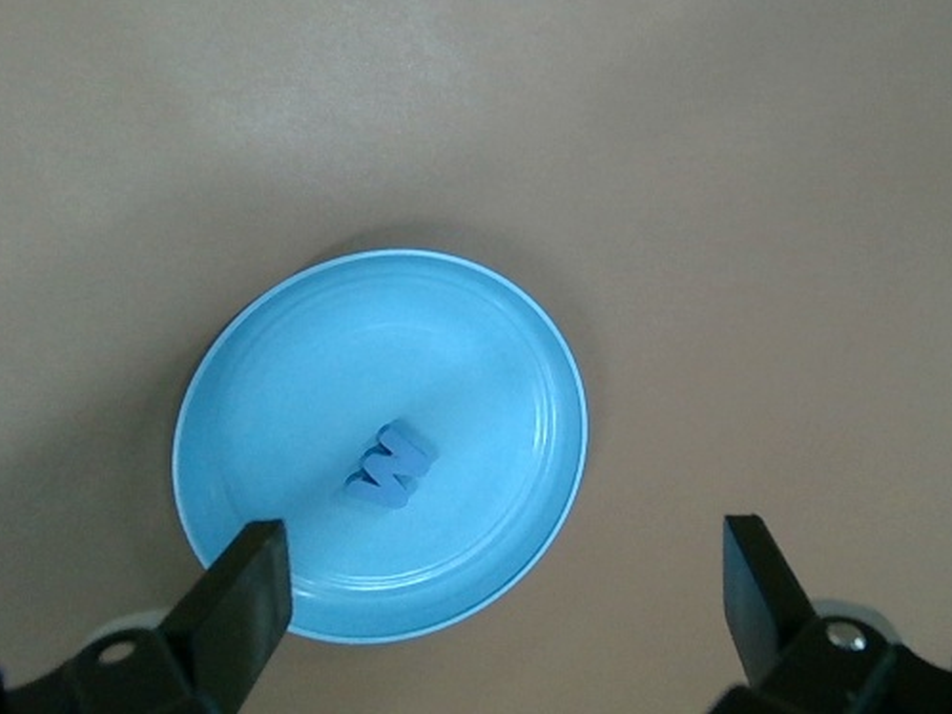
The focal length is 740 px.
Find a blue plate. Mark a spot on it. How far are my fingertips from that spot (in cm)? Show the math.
Where the fingertips would meet: at (508, 527), depth: about 16.4 cm
Blue plate: at (390, 407), depth: about 37.5 cm
Forward = object depth - fingertip depth = 37.5 - 16.4 = 21.1 cm
Right of the fingertips: about -7.4 cm
Down from the fingertips: about 1.6 cm
Total distance = sqrt(forward^2 + right^2 + down^2) = sqrt(21.1^2 + (-7.4)^2 + 1.6^2) = 22.4 cm
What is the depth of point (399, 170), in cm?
37.0
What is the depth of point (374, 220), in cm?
36.8
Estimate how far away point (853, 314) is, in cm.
46.8
